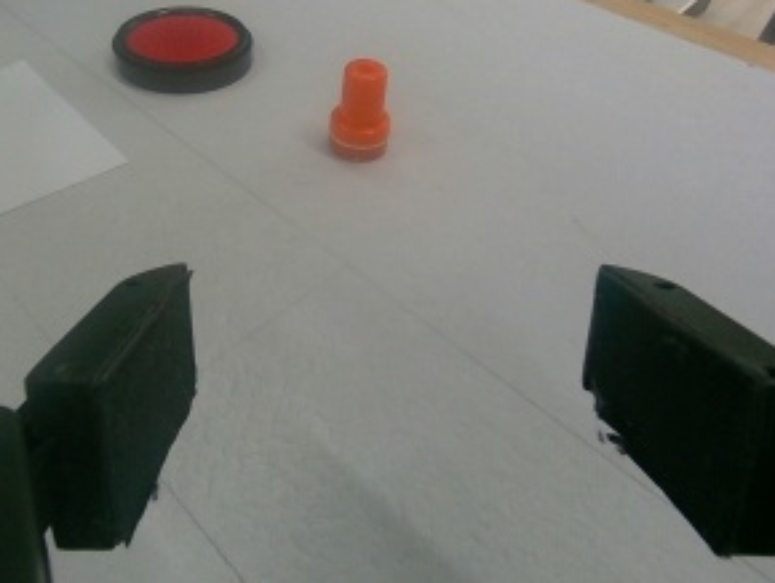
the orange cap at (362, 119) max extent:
40 mm.
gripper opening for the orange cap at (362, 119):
21 mm.
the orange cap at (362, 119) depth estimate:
240 mm.
